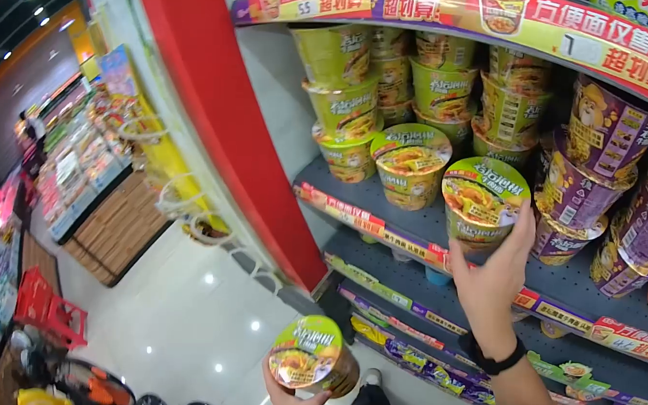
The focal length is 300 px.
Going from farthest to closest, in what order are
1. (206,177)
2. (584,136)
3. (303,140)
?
(206,177)
(303,140)
(584,136)

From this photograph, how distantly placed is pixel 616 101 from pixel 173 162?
100.7 cm

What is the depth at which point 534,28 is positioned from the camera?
143mm

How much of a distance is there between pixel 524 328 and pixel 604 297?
0.918 ft

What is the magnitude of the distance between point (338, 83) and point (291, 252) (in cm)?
45.1

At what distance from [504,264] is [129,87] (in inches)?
34.34

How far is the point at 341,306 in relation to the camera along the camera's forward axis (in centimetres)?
122.4

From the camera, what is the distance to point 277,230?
0.663 metres

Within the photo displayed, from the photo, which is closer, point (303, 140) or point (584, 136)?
point (584, 136)

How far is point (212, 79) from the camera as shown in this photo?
41.9 cm

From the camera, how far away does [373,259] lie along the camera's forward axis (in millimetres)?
774

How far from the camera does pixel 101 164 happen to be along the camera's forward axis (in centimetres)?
181.1

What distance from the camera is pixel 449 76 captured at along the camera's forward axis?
0.434 meters

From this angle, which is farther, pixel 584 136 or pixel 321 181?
pixel 321 181

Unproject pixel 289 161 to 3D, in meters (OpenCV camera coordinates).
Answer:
(-0.075, -0.087, 0.623)

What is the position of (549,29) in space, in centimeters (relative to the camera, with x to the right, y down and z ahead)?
(15.3, -12.2, 13.5)

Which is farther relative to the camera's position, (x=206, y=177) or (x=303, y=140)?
(x=206, y=177)

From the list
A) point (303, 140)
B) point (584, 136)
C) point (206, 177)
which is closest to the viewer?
point (584, 136)

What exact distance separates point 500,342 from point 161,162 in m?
1.048

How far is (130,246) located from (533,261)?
2.699 metres

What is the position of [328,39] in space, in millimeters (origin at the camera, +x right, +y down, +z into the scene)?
(-1, -226, 371)

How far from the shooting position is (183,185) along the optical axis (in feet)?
3.019

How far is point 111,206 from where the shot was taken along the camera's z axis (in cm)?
178.1
